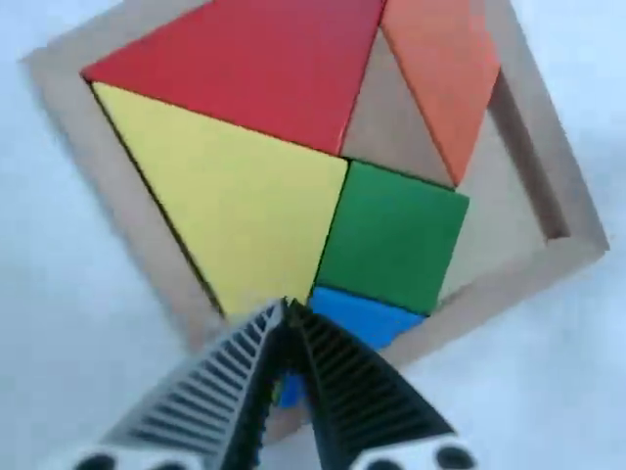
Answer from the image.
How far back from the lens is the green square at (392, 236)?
about 116 mm
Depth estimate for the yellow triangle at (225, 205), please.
about 112 mm
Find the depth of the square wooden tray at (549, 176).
about 120 mm
